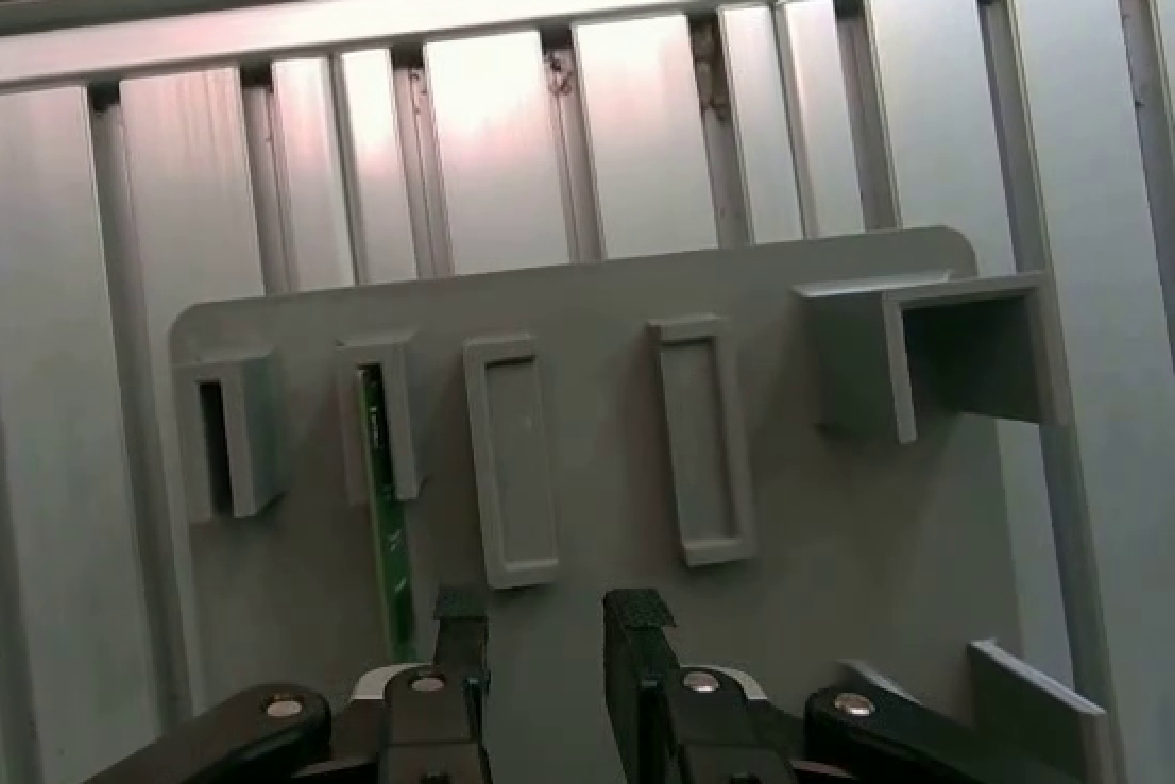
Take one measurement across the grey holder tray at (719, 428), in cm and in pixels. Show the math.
Actual span ~ 20.3 cm
Edge pixels: (199, 569), (1000, 484)
Apparent span = sqrt((1000 - 199)**2 + (569 - 484)**2) = 805 px
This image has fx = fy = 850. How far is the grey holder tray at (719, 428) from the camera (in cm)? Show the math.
Distance = focal length * actual span / apparent span = 850 * 20.3 / 805 = 21.4 cm
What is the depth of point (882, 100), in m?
0.23
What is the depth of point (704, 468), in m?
0.20
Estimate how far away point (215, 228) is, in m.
0.22
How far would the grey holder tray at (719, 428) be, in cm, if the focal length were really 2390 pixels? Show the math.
Distance = focal length * actual span / apparent span = 2390 * 20.3 / 805 = 60.3 cm
